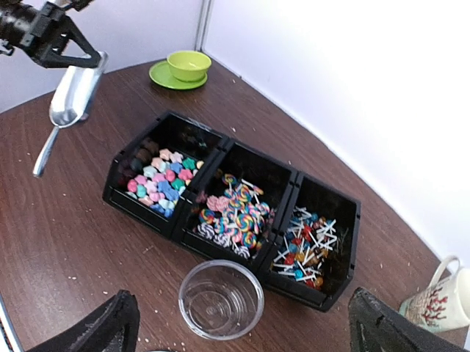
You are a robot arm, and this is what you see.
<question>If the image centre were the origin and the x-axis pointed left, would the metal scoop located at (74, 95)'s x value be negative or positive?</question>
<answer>positive</answer>
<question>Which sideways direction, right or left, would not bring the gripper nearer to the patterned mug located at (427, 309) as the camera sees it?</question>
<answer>left</answer>
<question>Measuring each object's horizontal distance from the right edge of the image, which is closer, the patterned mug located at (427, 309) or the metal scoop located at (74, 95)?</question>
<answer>the patterned mug</answer>
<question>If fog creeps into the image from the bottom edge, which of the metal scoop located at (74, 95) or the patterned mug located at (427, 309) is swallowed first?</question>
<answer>the patterned mug</answer>
